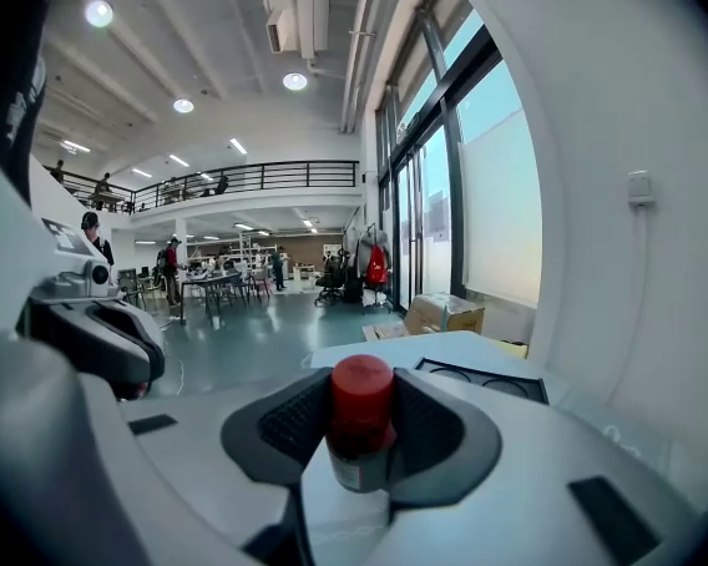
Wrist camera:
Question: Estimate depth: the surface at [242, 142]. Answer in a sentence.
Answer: The depth is 3.60 m.

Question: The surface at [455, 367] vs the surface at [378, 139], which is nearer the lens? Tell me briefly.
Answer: The surface at [455, 367], by the look of it.

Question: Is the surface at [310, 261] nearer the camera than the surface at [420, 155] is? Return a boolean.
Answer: False

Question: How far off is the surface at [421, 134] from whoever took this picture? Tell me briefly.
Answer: 1.79 m.

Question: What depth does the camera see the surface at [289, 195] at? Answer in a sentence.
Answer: Its depth is about 3.99 m.

